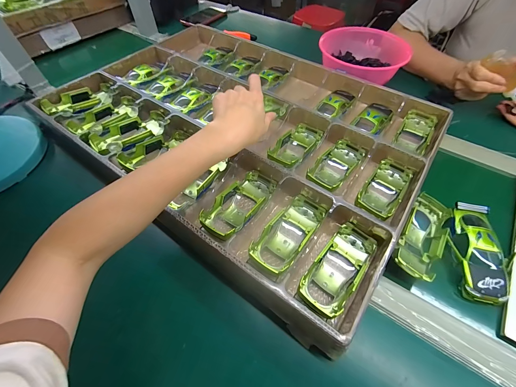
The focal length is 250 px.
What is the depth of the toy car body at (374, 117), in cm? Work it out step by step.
Edges: (383, 105), (362, 130)
Real size ≈ 6.1 cm
Apparent size = √((383 − 362)² + (130 − 105)²) = 33 px
Distance = focal length × real size / apparent size = 250 × 6.1 / 33 = 46.2 cm
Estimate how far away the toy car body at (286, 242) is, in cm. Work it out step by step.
Edges: (309, 200), (260, 269)
Real size ≈ 11.5 cm
Apparent size = √((309 − 260)² + (269 − 200)²) = 85 px
Distance = focal length × real size / apparent size = 250 × 11.5 / 85 = 33.8 cm
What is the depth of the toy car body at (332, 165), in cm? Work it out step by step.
Edges: (352, 145), (317, 184)
Real size ≈ 8.8 cm
Apparent size = √((352 − 317)² + (184 − 145)²) = 52 px
Distance = focal length × real size / apparent size = 250 × 8.8 / 52 = 42.3 cm
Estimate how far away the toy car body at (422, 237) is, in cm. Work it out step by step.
Edges: (438, 201), (409, 275)
Real size ≈ 11.1 cm
Apparent size = √((438 − 409)² + (275 − 201)²) = 79 px
Distance = focal length × real size / apparent size = 250 × 11.1 / 79 = 35.1 cm
